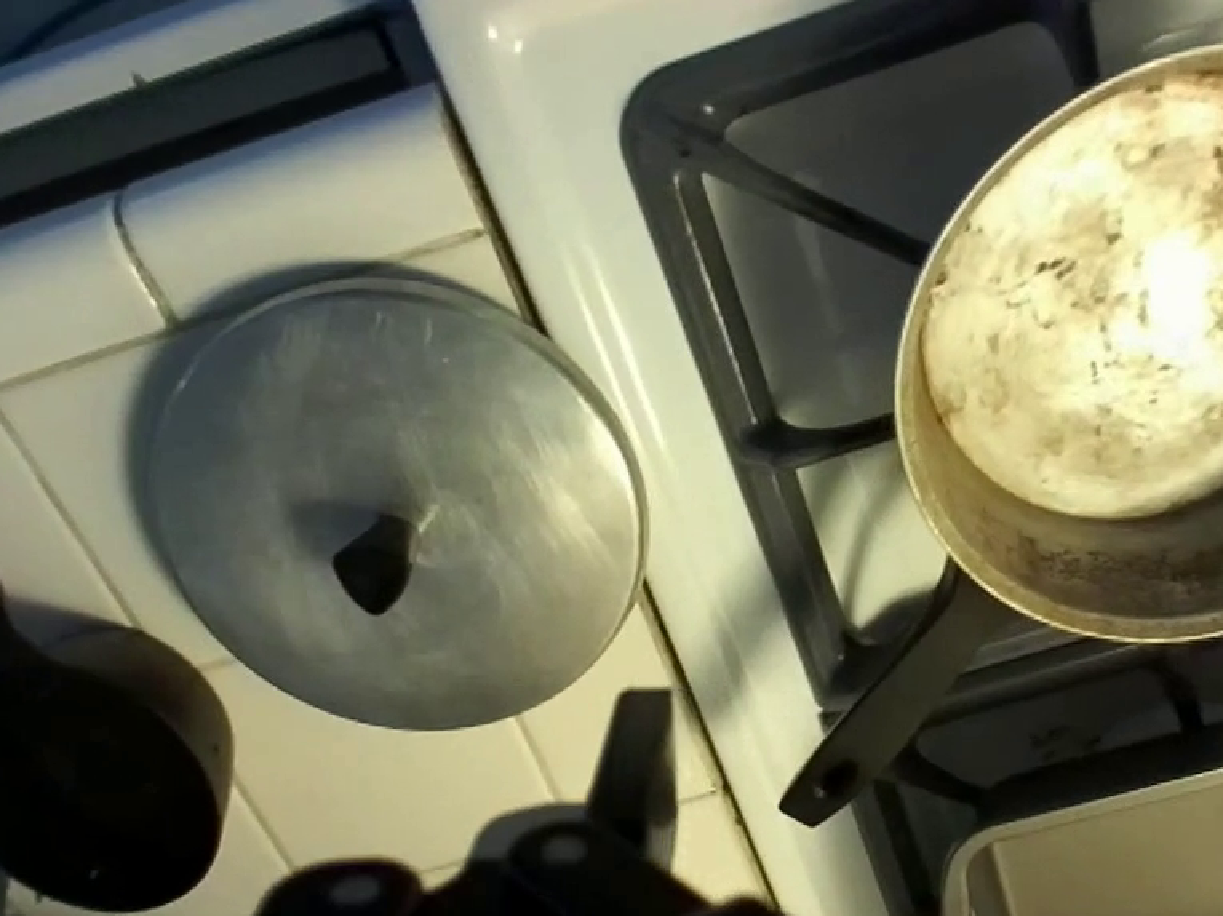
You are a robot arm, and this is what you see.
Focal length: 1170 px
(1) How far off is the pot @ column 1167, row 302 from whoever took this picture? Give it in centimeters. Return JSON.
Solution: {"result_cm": 35.0}
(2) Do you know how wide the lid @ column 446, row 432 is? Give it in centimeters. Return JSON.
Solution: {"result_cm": 15.5}
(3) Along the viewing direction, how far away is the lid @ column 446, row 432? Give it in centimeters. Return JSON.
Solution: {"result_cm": 36.0}
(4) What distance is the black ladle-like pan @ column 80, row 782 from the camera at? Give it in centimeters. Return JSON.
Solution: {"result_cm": 40.6}
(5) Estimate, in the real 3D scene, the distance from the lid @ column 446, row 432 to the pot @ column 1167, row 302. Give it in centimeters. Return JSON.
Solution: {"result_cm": 22.2}
